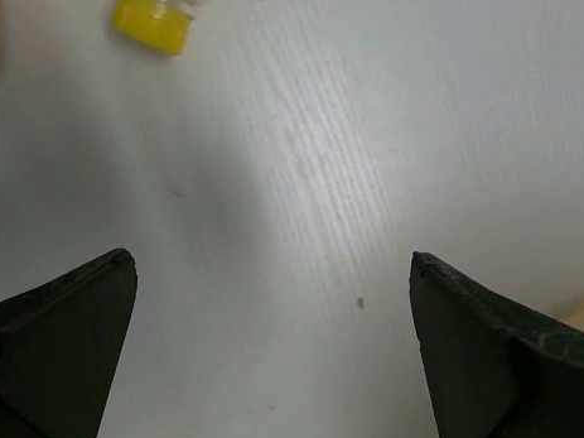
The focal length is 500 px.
Query: How far does the camera sit from point (x=191, y=254) in m?
Result: Around 0.260 m.
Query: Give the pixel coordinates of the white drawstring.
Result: Not in this picture.
Query: Can you see a yellow cap? Answer yes or no.
Result: Yes.
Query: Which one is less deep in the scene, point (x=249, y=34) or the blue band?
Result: Not in this picture.
